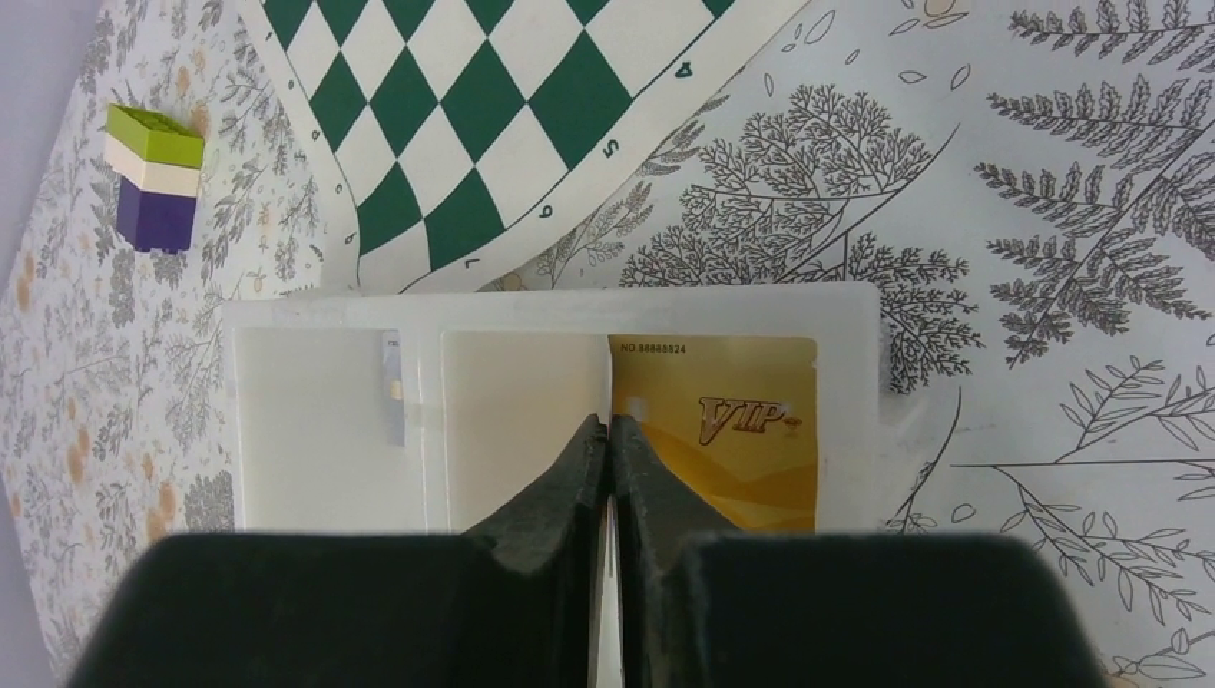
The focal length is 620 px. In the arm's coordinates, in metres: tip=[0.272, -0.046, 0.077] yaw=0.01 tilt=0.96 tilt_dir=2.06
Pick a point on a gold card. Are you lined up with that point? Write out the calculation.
Gold card: at (719, 393)
Spot straight below the gripper: (714, 399)
Offset right in the picture ~ 0.002 m
Offset up in the picture ~ 0.002 m
Picture right, in the arm's axes = (cos(yaw), sin(yaw)) = (cos(0.01), sin(0.01)) = (1.000, 0.010)
Picture up, in the arm's axes = (-sin(yaw), cos(yaw)) = (-0.010, 1.000)
Move = offset right * picture right + offset up * picture up = 0.002 * (1.000, 0.010) + 0.002 * (-0.010, 1.000) = (0.002, 0.002) m
Goal = tip + move = (0.272, -0.046) + (0.002, 0.002) = (0.274, -0.044) m
Length of the move = sqrt(0.002**2 + 0.002**2) = 0.003 m
Lined up (within 0.02 m)? 0.003 < 0.02, so yes
